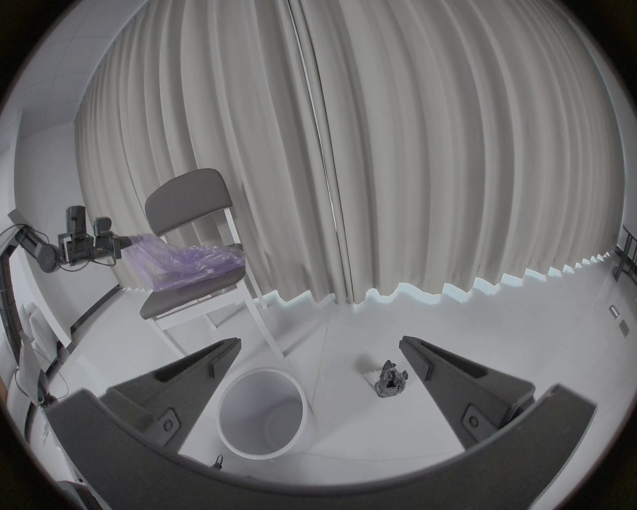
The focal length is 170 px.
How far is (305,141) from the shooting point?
566mm

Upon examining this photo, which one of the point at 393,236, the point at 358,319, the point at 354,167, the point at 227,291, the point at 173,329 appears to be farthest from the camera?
the point at 173,329

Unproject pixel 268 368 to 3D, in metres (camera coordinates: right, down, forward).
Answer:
(-0.132, 0.296, 0.389)

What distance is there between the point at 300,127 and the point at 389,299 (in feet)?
2.96

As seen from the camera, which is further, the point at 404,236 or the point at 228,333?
the point at 228,333

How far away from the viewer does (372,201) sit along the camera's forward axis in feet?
2.22

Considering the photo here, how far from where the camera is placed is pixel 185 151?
686 millimetres

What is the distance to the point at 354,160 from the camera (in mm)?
589

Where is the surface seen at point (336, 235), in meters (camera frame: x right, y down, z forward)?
(0.077, -0.081, 0.716)

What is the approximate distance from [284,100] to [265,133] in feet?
0.52

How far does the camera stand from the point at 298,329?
0.79m

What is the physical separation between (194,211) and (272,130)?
18.70 inches

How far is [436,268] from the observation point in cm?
69.1

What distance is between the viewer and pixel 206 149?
658mm

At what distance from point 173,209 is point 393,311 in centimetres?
112.0

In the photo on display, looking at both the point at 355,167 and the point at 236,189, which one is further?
the point at 236,189

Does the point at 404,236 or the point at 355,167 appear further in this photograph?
the point at 404,236

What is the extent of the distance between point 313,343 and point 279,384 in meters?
0.31

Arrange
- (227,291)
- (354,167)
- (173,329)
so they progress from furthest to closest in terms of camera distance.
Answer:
1. (173,329)
2. (354,167)
3. (227,291)

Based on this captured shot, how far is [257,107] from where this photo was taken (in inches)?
22.15

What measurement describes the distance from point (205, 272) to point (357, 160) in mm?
656

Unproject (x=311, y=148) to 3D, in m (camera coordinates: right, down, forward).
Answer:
(-0.028, -0.389, 0.564)

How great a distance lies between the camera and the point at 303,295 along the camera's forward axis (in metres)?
1.03
